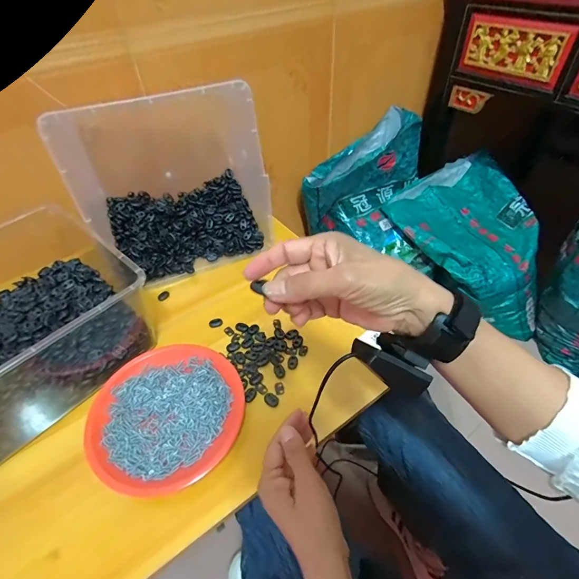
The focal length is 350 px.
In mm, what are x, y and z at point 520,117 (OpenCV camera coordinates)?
(598, -445, 905)

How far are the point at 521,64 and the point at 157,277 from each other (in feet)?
3.091

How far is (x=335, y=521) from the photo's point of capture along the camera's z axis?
295 mm

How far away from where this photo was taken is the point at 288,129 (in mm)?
846

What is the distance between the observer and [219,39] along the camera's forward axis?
669 mm

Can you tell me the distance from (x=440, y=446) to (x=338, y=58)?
33.48 inches

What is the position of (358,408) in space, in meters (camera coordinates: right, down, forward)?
(0.093, 0.161, 0.472)

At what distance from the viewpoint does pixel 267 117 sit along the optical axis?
2.667 ft

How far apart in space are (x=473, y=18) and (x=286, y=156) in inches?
22.01

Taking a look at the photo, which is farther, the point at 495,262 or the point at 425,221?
the point at 425,221

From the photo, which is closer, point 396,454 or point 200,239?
point 396,454

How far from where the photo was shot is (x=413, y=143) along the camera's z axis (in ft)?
3.419

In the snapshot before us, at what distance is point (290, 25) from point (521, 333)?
103.4 centimetres

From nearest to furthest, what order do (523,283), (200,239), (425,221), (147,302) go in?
(147,302) < (200,239) < (523,283) < (425,221)

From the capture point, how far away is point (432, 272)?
105.7 centimetres

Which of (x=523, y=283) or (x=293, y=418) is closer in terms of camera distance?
(x=293, y=418)

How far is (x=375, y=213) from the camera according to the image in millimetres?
1074

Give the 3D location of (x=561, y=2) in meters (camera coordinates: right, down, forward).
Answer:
(0.548, -0.578, 0.703)

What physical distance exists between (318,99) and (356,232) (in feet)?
1.298

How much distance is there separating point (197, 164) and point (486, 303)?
0.863m

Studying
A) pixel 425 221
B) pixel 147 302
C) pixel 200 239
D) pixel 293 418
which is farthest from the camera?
pixel 425 221

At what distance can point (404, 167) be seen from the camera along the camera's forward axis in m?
1.073

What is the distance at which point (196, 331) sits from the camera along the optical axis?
1.908ft
